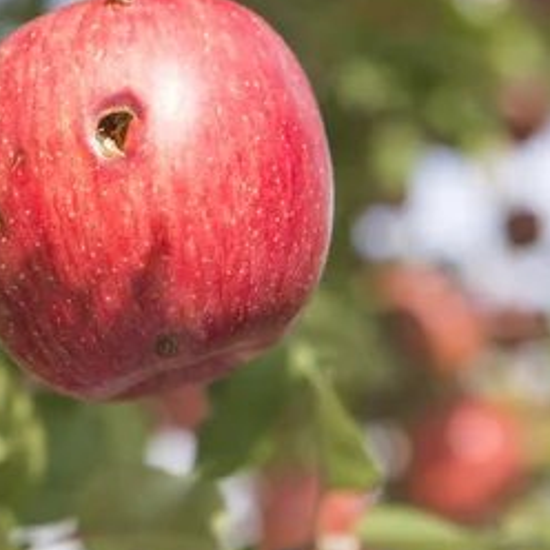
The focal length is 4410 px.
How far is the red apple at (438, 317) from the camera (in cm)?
239.1
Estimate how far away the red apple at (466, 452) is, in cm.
167.1
